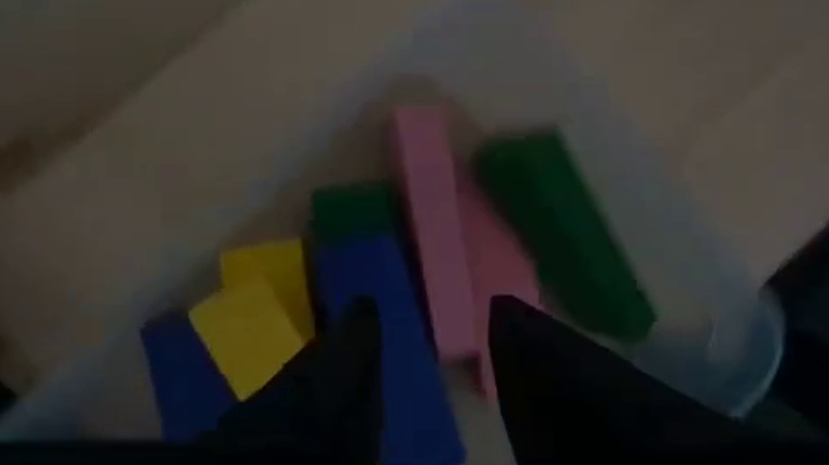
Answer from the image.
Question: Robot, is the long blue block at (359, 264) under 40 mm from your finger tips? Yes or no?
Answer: no

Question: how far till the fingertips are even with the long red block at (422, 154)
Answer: 0.065 m

